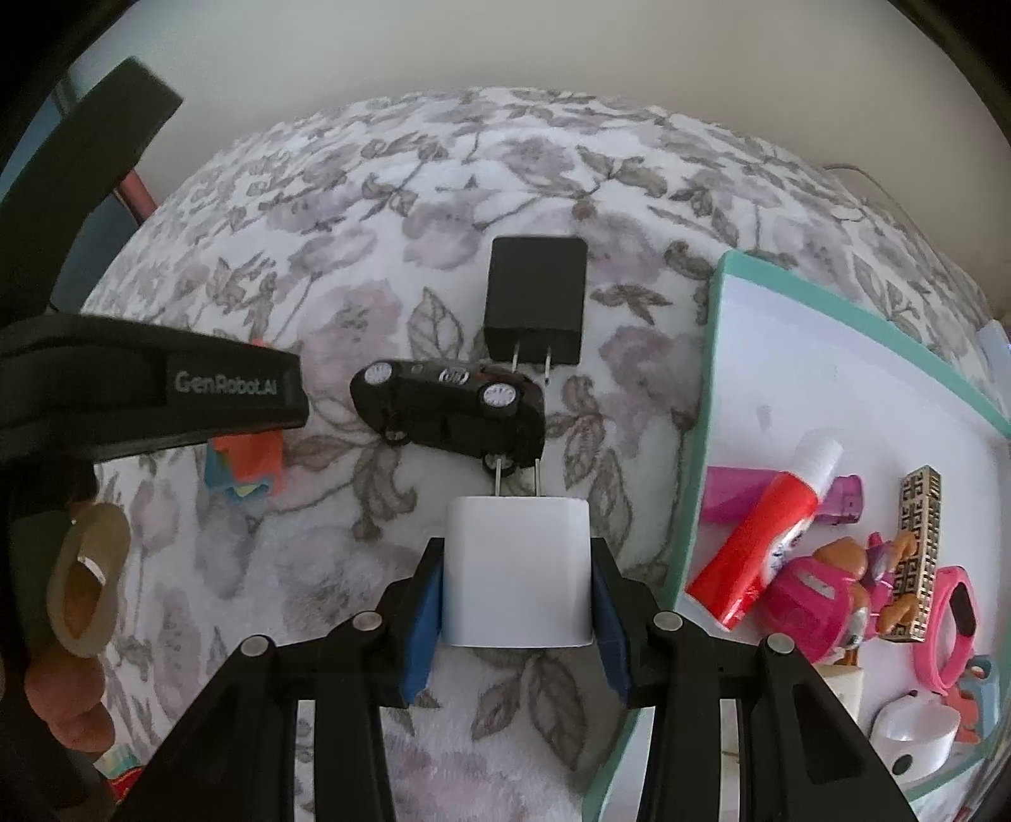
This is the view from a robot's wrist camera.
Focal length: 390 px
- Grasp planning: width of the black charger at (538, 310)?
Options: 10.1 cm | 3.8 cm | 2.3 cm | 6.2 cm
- 3.8 cm
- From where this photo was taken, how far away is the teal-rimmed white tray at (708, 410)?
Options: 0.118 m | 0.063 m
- 0.118 m
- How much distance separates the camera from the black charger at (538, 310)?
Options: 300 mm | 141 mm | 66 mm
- 141 mm
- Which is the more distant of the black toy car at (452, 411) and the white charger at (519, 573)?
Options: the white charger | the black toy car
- the black toy car
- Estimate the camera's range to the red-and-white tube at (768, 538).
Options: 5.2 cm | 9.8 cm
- 9.8 cm
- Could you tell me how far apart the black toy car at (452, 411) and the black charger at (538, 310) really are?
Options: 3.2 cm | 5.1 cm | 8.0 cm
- 5.1 cm
